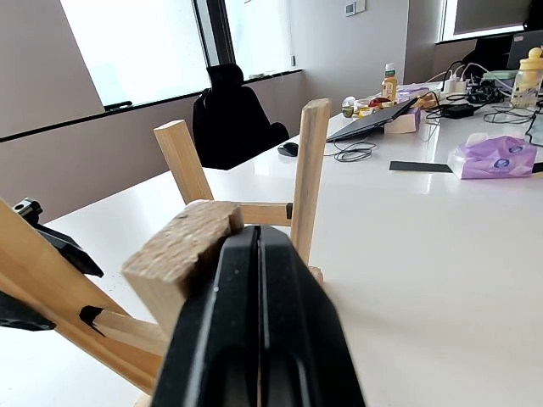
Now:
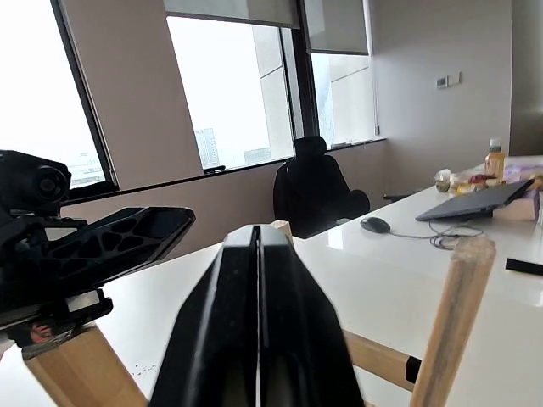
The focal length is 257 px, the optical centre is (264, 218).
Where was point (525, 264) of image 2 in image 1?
[404, 164]
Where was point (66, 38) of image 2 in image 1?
out of view
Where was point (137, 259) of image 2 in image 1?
moved
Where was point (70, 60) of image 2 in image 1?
out of view
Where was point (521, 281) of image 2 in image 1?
[399, 177]
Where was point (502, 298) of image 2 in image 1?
[384, 190]
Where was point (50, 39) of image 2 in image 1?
out of view
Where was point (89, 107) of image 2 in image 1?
out of view
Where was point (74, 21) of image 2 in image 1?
out of view
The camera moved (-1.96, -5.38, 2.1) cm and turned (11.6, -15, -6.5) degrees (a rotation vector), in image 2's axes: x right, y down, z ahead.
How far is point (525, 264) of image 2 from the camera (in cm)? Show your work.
Same point in image 1: (404, 164)
Lens distortion: small
Without the rotation = (404, 164) rotated by (-11.6, 15, 6.5) degrees = (508, 235)
Disparity in y = 235 − 264 = -29 px
Pixels from centre = 235 − 218 = 17 px
Depth = (focal length × move down − pixels from centre × move ahead) / disparity = (257 × (-5.38) − 17 × 2.1) / (-29) = (-1382.66 − 35.7) / (-29) = -1418.36 / (-29) = 48.9 cm
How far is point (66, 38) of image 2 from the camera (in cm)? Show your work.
Same point in image 1: out of view, so can't triangulate
Depth ≈ 118.2 cm
